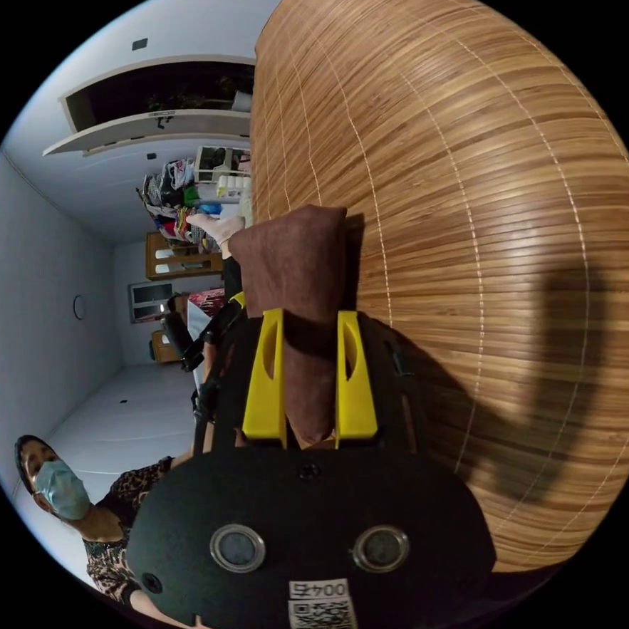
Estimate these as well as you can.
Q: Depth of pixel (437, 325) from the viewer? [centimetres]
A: I'd estimate 12.2 centimetres.
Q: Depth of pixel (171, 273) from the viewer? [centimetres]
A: I'd estimate 427.1 centimetres.
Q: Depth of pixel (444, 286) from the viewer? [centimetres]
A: I'd estimate 11.4 centimetres.
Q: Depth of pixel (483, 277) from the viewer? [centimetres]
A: I'd estimate 9.0 centimetres.
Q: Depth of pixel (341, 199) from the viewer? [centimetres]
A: I'd estimate 18.6 centimetres.
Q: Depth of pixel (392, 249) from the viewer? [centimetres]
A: I'd estimate 14.6 centimetres.
